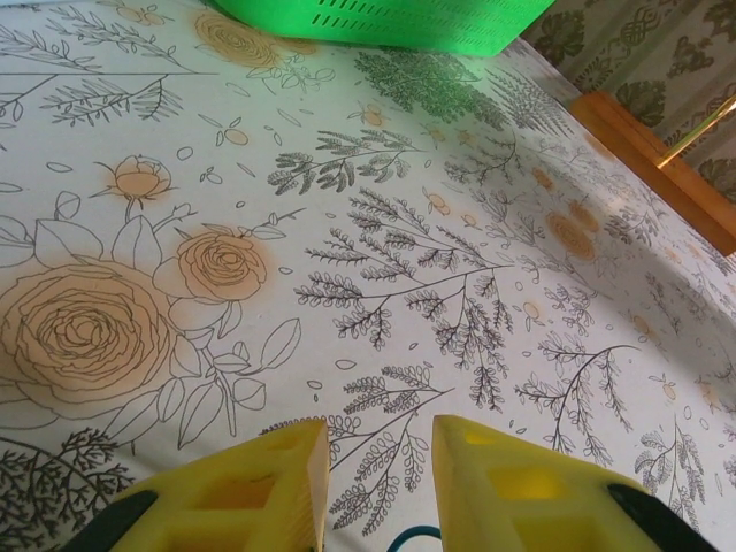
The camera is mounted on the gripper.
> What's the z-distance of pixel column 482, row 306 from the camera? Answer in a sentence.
The estimated depth of pixel column 482, row 306 from the camera is 7.5in.
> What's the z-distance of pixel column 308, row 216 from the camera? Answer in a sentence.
The estimated depth of pixel column 308, row 216 from the camera is 6.7in.
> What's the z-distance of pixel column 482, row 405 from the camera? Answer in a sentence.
The estimated depth of pixel column 482, row 405 from the camera is 6.1in.
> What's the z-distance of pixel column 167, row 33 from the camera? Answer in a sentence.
The estimated depth of pixel column 167, row 33 from the camera is 7.7in.
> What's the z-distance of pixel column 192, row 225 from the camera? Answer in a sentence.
The estimated depth of pixel column 192, row 225 from the camera is 5.5in.
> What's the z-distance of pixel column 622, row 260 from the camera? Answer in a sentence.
The estimated depth of pixel column 622, row 260 from the camera is 11.7in.
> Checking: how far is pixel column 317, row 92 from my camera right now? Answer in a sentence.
The distance between the camera and pixel column 317, row 92 comes out to 9.0in.
